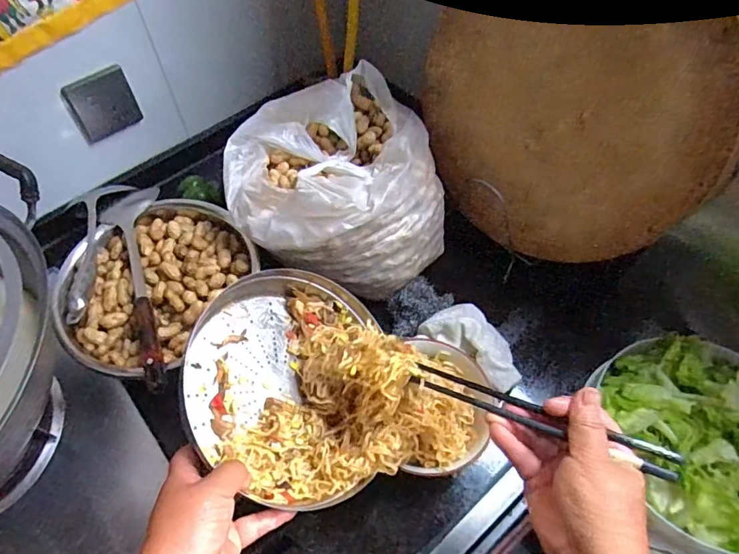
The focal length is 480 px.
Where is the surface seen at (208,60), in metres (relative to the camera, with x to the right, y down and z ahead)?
(-0.242, -0.324, 0.694)

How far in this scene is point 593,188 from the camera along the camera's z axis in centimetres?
53.0

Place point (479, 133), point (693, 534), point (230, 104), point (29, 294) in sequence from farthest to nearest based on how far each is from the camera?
point (230, 104)
point (479, 133)
point (693, 534)
point (29, 294)

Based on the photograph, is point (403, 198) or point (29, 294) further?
point (403, 198)

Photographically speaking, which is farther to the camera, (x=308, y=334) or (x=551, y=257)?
(x=551, y=257)

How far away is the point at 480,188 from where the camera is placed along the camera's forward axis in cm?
63.8

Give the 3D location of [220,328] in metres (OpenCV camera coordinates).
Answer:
(-0.144, 0.050, 0.447)

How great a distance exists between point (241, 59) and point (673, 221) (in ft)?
2.022

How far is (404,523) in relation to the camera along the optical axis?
1.686 feet

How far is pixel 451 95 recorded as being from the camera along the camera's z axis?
609 millimetres

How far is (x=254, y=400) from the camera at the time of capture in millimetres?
442

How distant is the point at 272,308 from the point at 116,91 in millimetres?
403

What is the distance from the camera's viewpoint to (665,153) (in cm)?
46.0

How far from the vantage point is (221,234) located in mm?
600

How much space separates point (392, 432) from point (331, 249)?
20.6 centimetres

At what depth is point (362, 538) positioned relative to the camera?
508mm

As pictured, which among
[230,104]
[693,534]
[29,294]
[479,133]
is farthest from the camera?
[230,104]

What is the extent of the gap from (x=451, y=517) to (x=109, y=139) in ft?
2.191

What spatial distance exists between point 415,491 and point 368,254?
0.269m

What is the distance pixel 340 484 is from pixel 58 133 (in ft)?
1.896

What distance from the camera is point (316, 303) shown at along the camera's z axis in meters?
0.502

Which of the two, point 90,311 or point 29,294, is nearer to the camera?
point 29,294

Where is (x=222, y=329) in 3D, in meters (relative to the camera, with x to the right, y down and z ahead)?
(-0.142, 0.051, 0.448)
